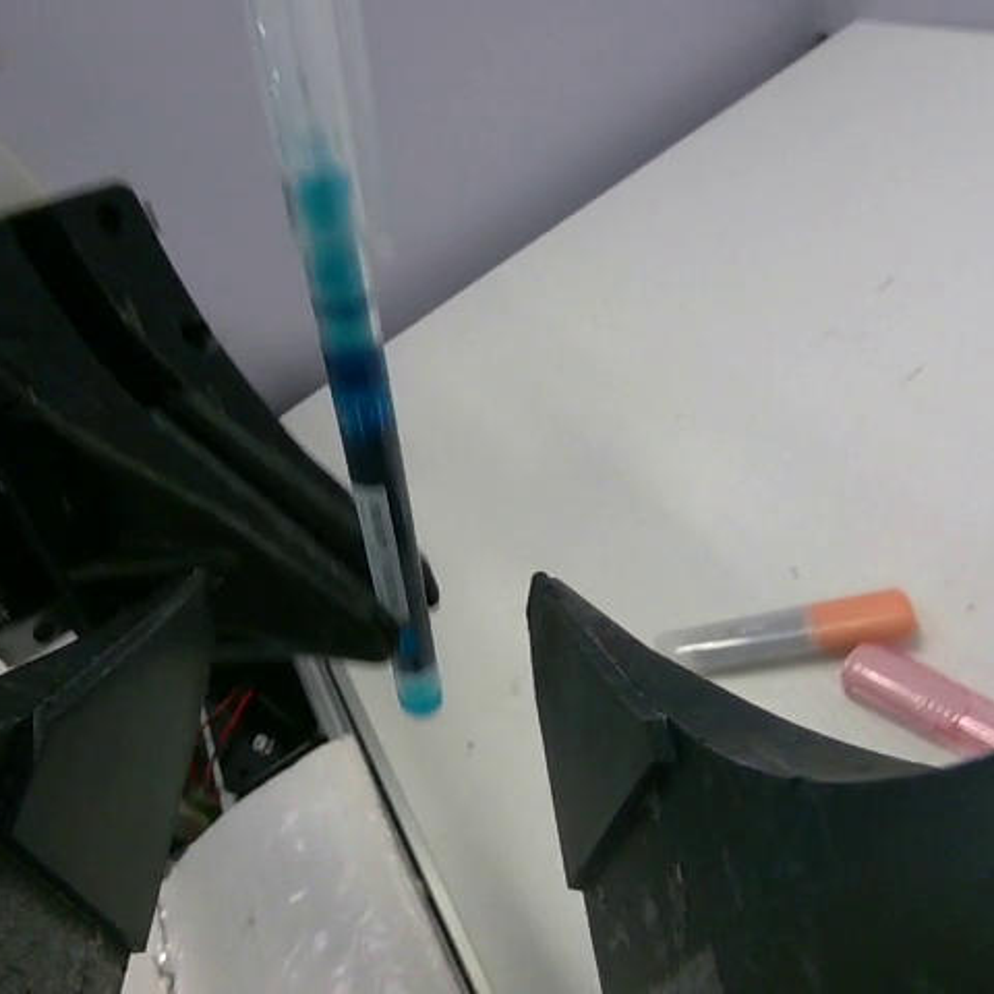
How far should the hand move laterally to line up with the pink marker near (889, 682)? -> Right 22.1 centimetres.
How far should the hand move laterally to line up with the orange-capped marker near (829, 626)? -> Right 20.7 centimetres.
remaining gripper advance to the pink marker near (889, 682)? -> 8.4 centimetres.
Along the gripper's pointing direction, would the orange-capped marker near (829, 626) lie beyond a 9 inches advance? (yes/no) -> No.
